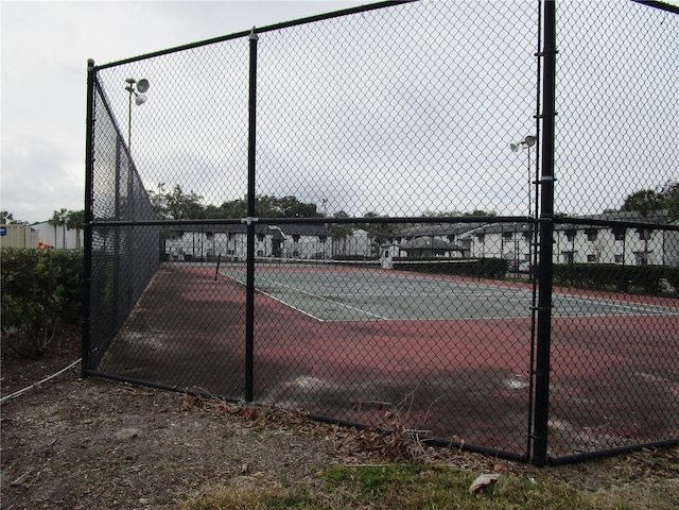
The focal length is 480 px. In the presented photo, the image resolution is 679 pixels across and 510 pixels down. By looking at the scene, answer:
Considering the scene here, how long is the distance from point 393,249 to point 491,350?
4.47 metres

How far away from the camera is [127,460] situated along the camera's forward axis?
3248mm

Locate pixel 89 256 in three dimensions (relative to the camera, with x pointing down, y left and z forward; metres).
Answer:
(0.02, 2.73, 5.24)

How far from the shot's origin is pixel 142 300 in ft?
43.8

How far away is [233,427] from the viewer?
385cm

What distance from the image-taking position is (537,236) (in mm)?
3328

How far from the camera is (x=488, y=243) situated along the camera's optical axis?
137 inches

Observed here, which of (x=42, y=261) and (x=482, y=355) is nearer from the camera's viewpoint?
(x=42, y=261)

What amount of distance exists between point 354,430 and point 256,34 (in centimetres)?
343

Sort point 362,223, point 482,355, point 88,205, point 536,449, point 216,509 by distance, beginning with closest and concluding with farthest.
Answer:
point 216,509 → point 536,449 → point 362,223 → point 88,205 → point 482,355

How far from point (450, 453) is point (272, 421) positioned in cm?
147

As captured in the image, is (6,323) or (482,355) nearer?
(6,323)

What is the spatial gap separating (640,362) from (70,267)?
851 cm

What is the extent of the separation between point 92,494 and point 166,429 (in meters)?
0.95

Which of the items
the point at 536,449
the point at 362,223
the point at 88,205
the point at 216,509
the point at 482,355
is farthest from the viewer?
the point at 482,355

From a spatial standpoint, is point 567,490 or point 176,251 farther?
point 176,251

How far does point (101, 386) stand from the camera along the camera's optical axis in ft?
16.1

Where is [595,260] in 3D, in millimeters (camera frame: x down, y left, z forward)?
(76, -3355, 6281)

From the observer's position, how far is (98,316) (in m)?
5.59

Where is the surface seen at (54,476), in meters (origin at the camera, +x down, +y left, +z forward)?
(1.40, 1.80, 3.04)

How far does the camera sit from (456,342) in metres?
8.62

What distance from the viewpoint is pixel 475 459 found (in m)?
3.34

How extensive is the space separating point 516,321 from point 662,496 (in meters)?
9.53
